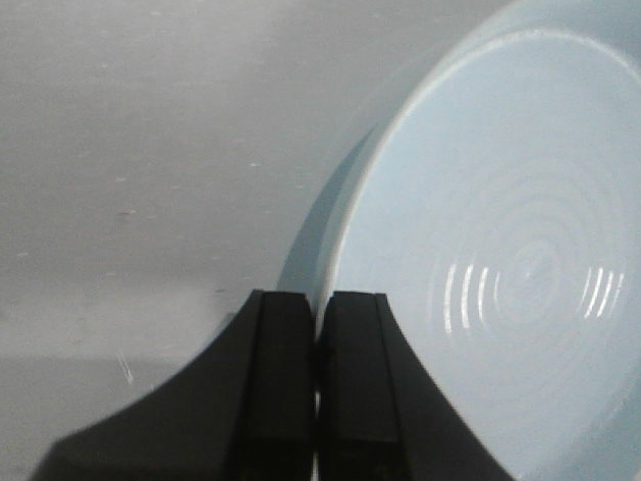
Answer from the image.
Comparing the spot at pixel x=486, y=429 with the spot at pixel x=349, y=456, the nearer to the camera is the spot at pixel x=349, y=456.
The z-distance from the camera to the spot at pixel x=204, y=438 is 7 centimetres.
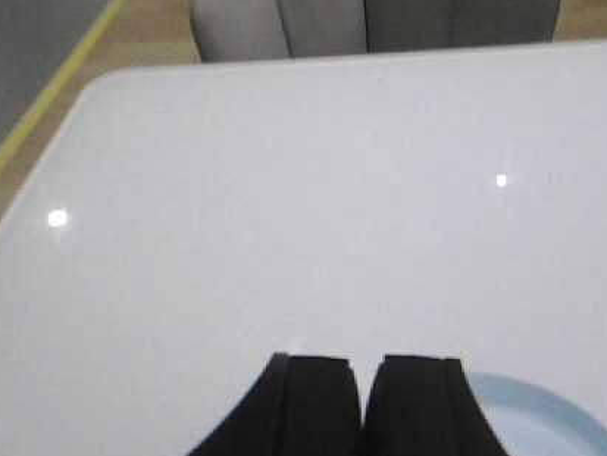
Comparing the spot at pixel x=130, y=375 with the spot at pixel x=343, y=124, the nearer to the camera is the spot at pixel x=130, y=375.
The z-distance from the camera to the spot at pixel x=368, y=280 is 54 centimetres.
